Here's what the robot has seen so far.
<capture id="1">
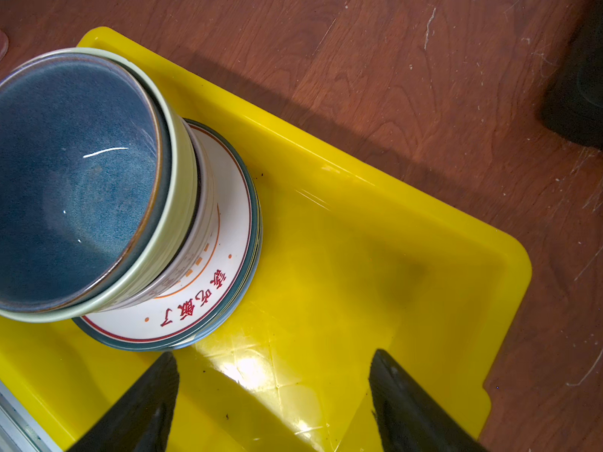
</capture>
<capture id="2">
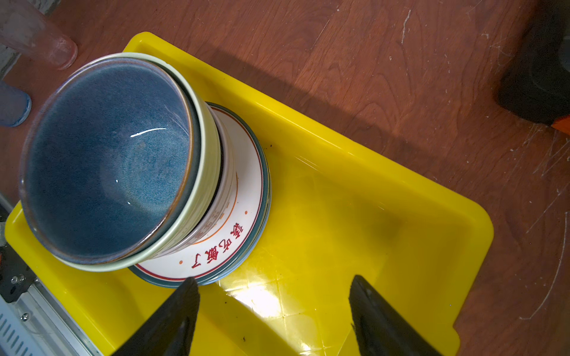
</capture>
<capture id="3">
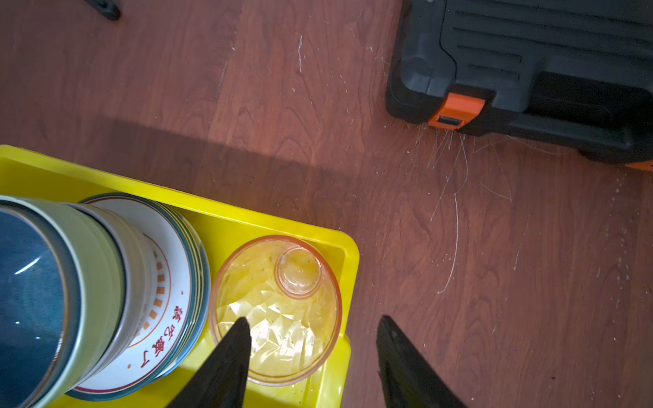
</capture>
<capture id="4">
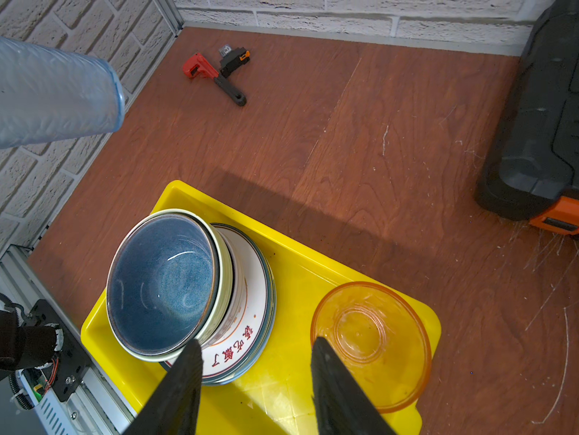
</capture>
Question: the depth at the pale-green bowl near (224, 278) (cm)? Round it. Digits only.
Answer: 25

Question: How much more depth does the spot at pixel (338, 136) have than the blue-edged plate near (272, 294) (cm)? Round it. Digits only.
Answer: 11

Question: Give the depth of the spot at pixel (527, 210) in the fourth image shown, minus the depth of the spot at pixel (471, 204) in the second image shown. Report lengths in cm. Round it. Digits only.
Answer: 17

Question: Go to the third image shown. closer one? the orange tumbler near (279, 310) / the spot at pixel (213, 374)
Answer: spot at pixel (213, 374)

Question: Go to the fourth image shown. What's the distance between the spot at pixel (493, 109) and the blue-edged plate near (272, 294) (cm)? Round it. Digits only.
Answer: 40

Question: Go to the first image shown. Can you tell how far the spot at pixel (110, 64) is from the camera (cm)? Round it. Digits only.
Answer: 13

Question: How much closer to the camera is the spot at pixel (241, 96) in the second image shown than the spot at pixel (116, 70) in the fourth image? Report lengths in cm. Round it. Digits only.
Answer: 41

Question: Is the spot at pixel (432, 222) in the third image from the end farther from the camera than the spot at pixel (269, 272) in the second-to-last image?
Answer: yes

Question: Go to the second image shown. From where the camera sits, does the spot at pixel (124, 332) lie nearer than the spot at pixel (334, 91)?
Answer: yes

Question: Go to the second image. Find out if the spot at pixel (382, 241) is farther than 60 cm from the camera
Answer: no

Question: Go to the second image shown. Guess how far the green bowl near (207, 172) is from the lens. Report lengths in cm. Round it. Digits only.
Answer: 14

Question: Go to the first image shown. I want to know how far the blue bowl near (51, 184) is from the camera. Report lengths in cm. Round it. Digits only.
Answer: 17

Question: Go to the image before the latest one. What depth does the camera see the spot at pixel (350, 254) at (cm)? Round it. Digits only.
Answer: 19

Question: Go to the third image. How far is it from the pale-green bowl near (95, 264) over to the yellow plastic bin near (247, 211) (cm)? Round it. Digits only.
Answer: 11

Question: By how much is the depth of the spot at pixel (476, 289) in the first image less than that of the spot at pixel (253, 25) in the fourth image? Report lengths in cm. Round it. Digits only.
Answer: 43

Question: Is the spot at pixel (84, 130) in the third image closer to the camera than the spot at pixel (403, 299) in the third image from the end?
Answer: no

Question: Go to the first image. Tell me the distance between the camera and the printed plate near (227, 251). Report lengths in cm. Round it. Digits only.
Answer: 22

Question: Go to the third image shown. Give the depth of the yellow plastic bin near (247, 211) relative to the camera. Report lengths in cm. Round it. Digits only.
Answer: 20

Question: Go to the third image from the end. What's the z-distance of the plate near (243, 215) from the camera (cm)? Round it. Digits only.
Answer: 22

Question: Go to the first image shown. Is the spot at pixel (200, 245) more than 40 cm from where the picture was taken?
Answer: no

